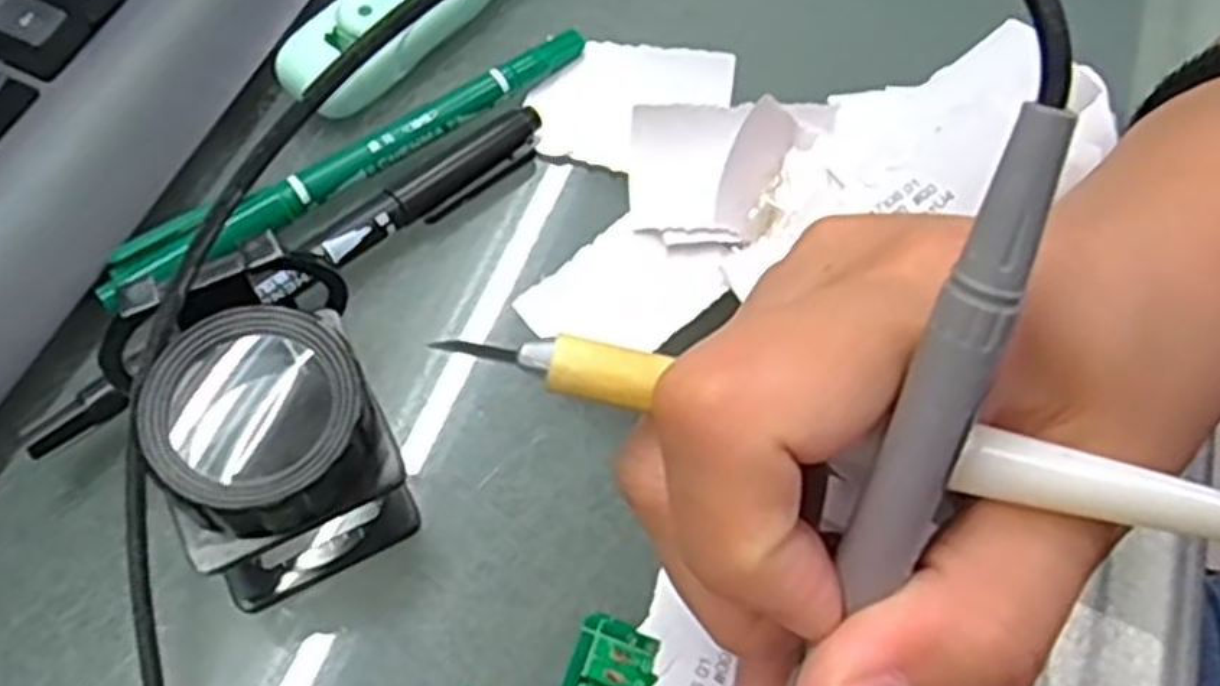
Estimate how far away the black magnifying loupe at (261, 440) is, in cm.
19.4
